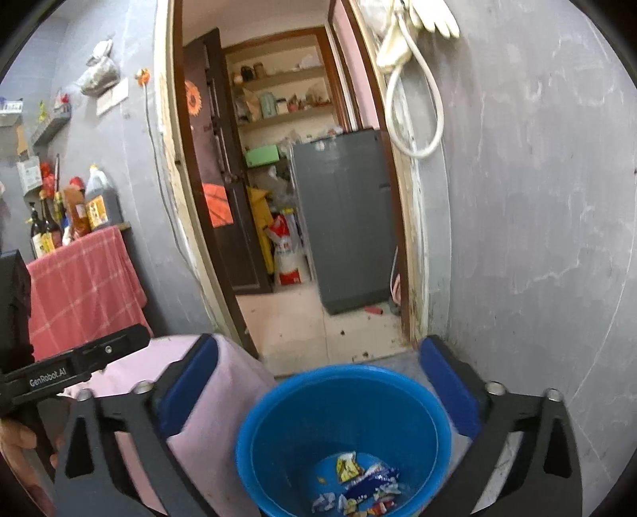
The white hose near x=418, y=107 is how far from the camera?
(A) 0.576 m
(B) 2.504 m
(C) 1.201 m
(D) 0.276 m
(A)
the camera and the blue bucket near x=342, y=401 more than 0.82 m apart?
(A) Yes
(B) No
(B)
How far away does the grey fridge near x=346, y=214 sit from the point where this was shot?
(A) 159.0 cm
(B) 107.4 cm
(B)
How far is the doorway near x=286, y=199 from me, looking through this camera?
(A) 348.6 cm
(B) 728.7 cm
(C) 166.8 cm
(C)
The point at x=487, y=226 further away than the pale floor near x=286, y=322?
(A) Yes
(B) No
(B)
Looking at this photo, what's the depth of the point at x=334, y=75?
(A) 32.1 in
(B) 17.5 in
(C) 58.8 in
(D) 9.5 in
(C)
